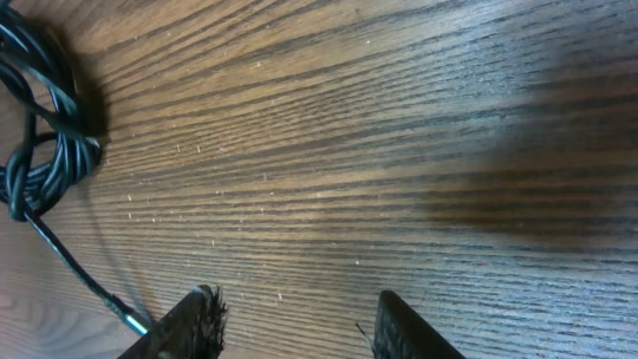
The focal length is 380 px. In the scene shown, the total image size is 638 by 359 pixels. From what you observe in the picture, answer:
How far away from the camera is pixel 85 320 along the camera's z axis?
10.56 inches

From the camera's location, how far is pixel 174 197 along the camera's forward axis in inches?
6.94

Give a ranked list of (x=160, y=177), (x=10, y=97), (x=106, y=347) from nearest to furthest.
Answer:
1. (x=160, y=177)
2. (x=10, y=97)
3. (x=106, y=347)

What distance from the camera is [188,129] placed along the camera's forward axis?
15.9cm

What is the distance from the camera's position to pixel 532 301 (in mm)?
109

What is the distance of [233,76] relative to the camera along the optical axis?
13.9 centimetres

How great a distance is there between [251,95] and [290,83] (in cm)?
1.8

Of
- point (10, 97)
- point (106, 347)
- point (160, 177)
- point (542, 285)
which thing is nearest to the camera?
point (542, 285)

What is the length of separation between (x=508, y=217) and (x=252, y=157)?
0.088m

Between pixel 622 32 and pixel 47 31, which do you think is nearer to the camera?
pixel 622 32

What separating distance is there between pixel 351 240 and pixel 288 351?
67mm

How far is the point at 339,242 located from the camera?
136mm

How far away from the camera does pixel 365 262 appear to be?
13.3 centimetres

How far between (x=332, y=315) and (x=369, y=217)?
0.149ft

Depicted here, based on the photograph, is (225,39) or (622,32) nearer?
(622,32)

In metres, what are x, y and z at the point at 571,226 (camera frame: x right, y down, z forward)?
(0.063, 0.012, 0.099)

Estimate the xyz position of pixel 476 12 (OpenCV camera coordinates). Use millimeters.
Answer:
(39, -42, 95)

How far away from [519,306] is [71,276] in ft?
0.908

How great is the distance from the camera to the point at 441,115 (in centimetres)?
10.6

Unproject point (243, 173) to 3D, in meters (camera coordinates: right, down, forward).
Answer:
(-0.030, -0.003, 0.150)

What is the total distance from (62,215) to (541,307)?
266 mm

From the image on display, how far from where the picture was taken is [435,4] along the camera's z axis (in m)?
0.099
